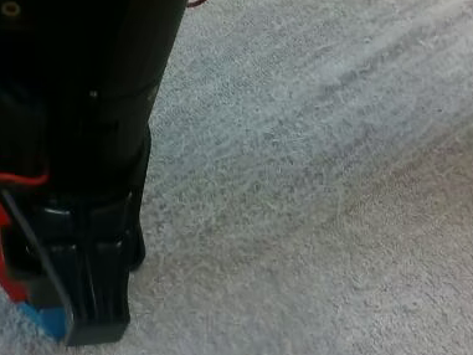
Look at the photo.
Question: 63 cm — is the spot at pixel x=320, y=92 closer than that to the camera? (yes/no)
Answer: yes

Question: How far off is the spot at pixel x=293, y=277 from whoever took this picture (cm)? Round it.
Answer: 31 cm

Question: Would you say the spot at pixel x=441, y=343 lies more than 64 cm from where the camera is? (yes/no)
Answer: no

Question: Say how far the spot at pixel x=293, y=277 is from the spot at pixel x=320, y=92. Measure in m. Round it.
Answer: 0.10 m

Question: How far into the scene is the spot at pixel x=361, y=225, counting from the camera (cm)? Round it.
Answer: 32 cm

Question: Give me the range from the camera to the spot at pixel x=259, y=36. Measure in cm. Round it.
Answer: 38 cm

